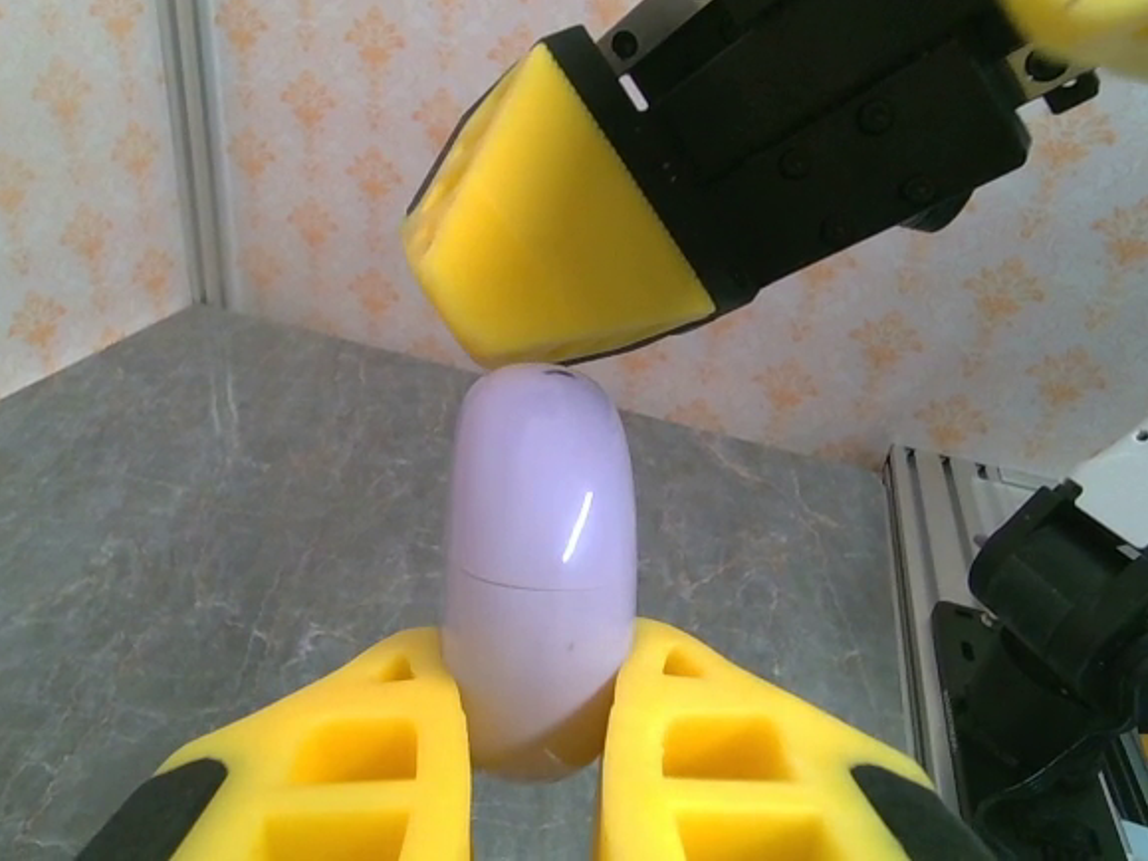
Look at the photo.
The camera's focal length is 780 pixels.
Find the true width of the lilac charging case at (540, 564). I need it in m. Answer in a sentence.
The lilac charging case at (540, 564) is approximately 0.019 m in width.
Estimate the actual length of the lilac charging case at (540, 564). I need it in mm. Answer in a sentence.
Measured end to end, the lilac charging case at (540, 564) is approximately 42 mm.
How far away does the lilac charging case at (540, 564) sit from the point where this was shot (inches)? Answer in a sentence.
The z-distance from the camera to the lilac charging case at (540, 564) is 2.9 in.
